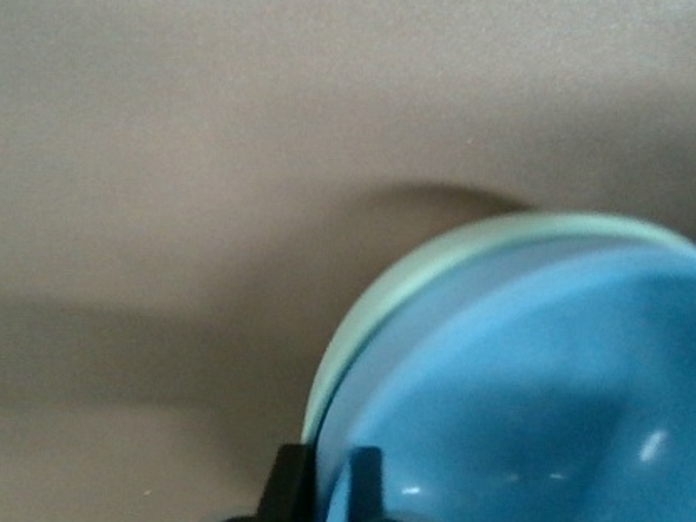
Where in the image can you see a blue bowl?
Answer:
(586, 407)
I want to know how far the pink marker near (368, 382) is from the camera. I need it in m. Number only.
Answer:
pink marker not found
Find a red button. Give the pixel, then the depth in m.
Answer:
not in this picture
Estimate the distance from the camera to pixel (695, 66). I need it in m. Number only.
Answer:
0.190
